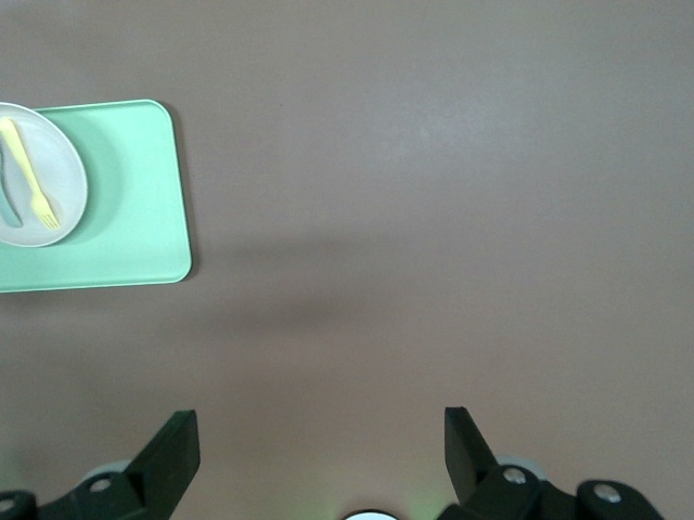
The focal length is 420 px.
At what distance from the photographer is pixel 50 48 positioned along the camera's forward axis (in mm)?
586

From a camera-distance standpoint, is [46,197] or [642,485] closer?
[46,197]

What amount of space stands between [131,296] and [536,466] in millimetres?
697

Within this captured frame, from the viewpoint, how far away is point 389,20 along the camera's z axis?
551 mm

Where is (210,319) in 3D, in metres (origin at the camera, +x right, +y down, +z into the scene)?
(-0.216, 0.089, 0.653)

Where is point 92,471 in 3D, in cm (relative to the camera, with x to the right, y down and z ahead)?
(-44.8, 36.7, 72.4)

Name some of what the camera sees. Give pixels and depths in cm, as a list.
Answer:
- plate (63, 191): 61.9 cm

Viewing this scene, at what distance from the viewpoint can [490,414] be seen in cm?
65.4

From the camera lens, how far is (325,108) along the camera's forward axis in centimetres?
57.9

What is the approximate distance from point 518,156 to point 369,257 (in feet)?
0.82

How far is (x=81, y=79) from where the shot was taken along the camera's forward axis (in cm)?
59.2

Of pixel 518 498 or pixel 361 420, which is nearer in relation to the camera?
pixel 518 498

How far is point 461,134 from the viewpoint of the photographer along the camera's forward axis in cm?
57.4

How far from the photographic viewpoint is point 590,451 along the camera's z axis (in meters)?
0.66

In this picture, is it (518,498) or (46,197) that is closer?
(518,498)

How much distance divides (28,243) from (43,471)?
41.4 cm

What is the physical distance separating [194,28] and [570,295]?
25.62 inches

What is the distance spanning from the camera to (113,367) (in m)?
0.68
